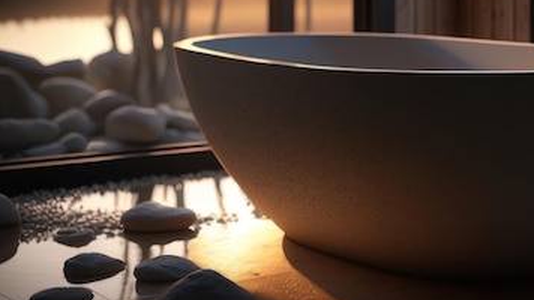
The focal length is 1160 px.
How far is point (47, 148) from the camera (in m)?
4.80
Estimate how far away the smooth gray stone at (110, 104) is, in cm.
527.7
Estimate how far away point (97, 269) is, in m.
2.90
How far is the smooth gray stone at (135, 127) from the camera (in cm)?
481.6
